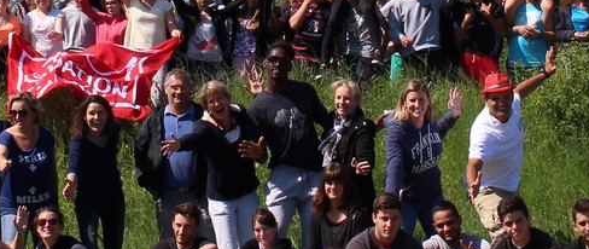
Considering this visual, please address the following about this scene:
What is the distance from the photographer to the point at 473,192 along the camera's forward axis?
11.6 meters

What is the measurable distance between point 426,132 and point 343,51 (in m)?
4.25

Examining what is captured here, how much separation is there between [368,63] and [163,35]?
2.14 meters

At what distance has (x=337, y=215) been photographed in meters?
11.2

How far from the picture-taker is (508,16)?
51.2 feet

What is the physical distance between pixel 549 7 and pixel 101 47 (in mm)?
4621

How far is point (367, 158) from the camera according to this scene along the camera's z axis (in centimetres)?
1139

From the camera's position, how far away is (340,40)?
51.2ft

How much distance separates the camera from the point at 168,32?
1552 cm

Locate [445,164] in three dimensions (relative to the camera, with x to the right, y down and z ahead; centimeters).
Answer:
(153, 41, 1507)

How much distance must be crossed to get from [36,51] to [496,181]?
5921 mm

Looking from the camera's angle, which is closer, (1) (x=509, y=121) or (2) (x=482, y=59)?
(1) (x=509, y=121)

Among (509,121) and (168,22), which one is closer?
(509,121)

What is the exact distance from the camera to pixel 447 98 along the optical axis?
15743 millimetres

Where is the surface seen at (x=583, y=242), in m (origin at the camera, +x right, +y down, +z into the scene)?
(2.17, 0.88, 11.20)

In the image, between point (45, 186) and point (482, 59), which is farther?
point (482, 59)

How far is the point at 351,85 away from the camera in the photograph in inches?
455

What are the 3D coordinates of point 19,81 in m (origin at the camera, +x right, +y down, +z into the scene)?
(-2.82, -0.44, 15.42)

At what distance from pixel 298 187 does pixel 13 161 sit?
2.25 metres

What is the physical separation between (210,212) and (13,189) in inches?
61.8

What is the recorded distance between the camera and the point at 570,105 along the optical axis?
14.8m
